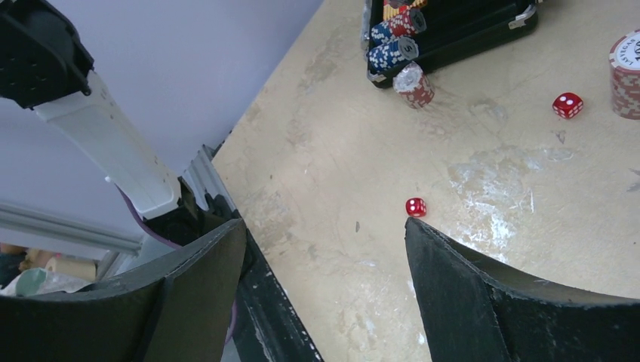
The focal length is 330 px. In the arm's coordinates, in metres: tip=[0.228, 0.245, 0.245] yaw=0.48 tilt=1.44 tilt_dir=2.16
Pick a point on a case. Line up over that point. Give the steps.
Case: pixel (472, 26)
Going straight down, the gripper lands at: (479, 323)
Error right in the picture ≈ 0.089 m (as if seen from straight overhead; perspective puts the point's pixel left of the landing spot)
Error up in the picture ≈ 0.328 m
Picture right, in the arm's axes = (cos(yaw), sin(yaw)) = (cos(0.48), sin(0.48)) = (0.887, 0.462)
Picture up, in the arm's axes = (-sin(yaw), cos(yaw)) = (-0.462, 0.887)
Move = error right × picture right + error up × picture up = 0.089 × (0.887, 0.462) + 0.328 × (-0.462, 0.887) = (-0.073, 0.332) m
New position = tip + move = (0.228, 0.245) + (-0.073, 0.332) = (0.155, 0.577) m
Distance to move = √((-0.073)² + 0.332²) = 0.340 m
Lined up before moving (within 0.02 m)? 0.340 ≥ 0.02, so no
